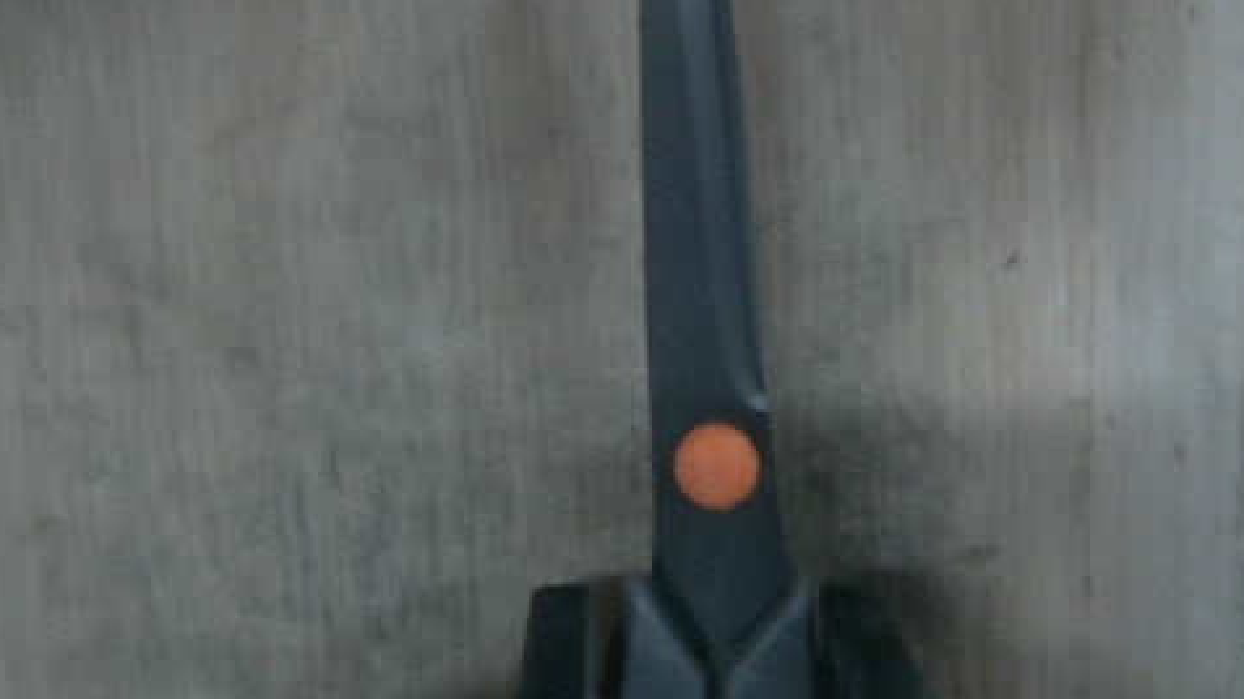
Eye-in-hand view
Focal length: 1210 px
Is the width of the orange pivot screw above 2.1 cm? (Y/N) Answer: N.
